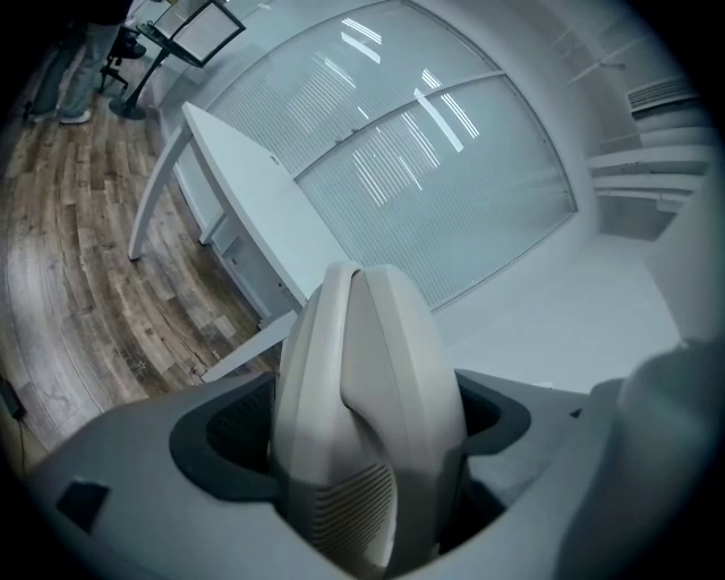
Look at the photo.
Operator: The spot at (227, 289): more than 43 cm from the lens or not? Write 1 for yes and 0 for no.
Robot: 1
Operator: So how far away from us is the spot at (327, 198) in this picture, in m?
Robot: I'd say 0.849 m.
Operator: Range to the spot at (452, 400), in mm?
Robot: 63 mm or so.
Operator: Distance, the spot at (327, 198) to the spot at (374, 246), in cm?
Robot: I get 36.2 cm.
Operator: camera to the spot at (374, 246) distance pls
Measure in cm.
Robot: The depth is 90.2 cm.
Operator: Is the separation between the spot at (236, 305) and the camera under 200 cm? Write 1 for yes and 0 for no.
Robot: 1
